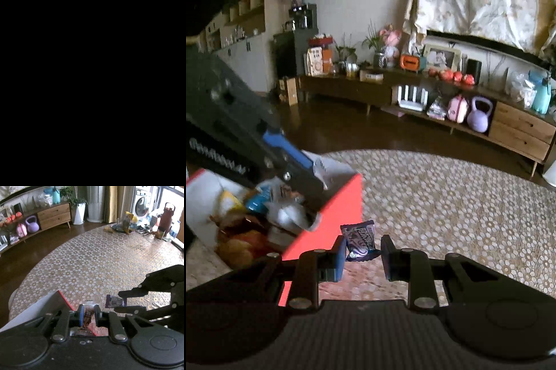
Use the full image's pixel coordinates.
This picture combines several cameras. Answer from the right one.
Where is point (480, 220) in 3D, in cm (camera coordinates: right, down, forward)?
(21.5, 6.8, 37.3)

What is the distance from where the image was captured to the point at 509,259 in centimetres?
30.2

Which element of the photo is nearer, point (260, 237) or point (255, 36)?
point (260, 237)

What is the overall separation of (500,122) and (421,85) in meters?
0.74

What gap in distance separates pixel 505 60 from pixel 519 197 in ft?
4.97

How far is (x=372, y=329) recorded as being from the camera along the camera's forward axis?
0.137ft

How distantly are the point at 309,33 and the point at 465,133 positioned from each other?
199.4 cm

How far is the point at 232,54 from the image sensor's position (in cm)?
255.1

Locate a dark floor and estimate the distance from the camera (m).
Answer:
(337, 131), 1.740 m

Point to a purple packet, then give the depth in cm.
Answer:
[361, 240], 15.4 cm

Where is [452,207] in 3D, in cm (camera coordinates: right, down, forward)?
(16.2, 4.5, 40.1)

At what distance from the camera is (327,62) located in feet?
6.62

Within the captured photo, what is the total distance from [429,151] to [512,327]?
1.56 meters

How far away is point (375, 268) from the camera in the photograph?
300mm

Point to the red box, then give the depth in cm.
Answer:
[334,211], 26.2 cm

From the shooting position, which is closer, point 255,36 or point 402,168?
point 402,168

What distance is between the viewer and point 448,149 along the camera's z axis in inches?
60.47

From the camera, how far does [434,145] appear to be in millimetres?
1576

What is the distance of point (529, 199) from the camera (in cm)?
42.1

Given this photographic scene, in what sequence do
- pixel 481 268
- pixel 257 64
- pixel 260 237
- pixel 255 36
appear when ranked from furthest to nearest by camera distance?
pixel 257 64 > pixel 255 36 > pixel 260 237 > pixel 481 268
